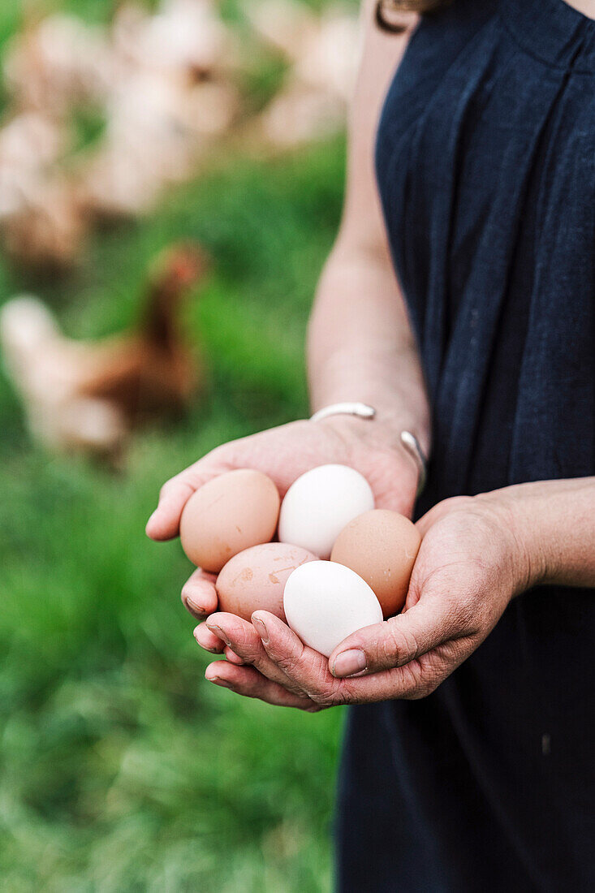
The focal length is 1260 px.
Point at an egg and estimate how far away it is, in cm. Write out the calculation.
Position in the image: (381, 554)
Endpoints: (365, 512), (400, 609)
Size in pixels = sqrt((400 - 365)^2 + (609 - 512)^2) = 103 px
Actual size ≈ 5.0 cm
Distance from the camera = focal length * actual size / size in pixels = 1260 * 5.0 / 103 = 61.2 cm
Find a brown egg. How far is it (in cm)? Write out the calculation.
Position in the image: (229, 517)
Endpoints: (186, 554), (272, 481)
Size in pixels = sqrt((272 - 186)^2 + (554 - 481)^2) = 113 px
Actual size ≈ 5.7 cm
Distance from the camera = focal length * actual size / size in pixels = 1260 * 5.7 / 113 = 63.6 cm
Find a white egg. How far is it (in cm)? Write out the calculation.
Position in the image: (328, 604)
Endpoints: (283, 595), (381, 615)
Size in pixels = sqrt((381 - 283)^2 + (615 - 595)^2) = 100 px
Actual size ≈ 4.7 cm
Distance from the camera = focal length * actual size / size in pixels = 1260 * 4.7 / 100 = 59.2 cm
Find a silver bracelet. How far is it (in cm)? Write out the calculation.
Position in the image: (372, 414)
Endpoints: (331, 403), (427, 464)
Size in pixels = sqrt((427 - 331)^2 + (464 - 403)^2) = 114 px
Actual size ≈ 6.0 cm
Distance from the camera = focal length * actual size / size in pixels = 1260 * 6.0 / 114 = 66.3 cm
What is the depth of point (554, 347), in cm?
59.3
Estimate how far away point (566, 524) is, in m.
0.575
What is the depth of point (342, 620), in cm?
58.3
